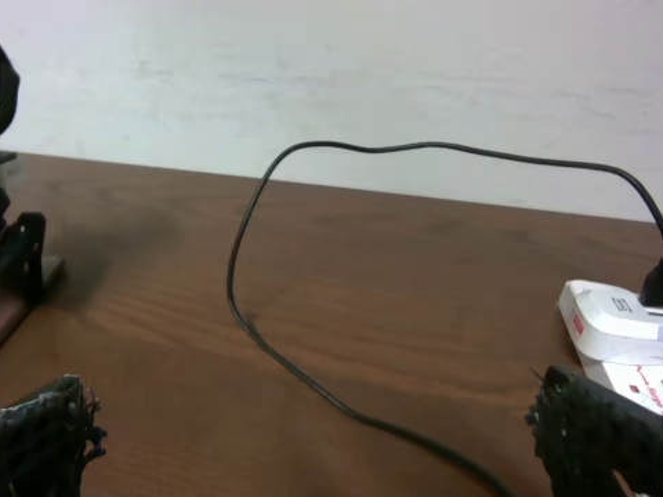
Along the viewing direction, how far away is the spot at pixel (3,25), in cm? Estimated at 59.4 cm.
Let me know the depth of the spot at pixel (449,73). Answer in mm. Close to 510 mm.
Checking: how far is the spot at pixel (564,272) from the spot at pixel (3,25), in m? The distance is about 0.777 m.
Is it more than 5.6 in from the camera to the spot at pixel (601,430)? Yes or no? no
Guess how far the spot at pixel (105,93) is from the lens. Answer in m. Approximately 0.611 m.
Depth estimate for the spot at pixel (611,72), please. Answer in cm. Somewhere near 47.8 cm.
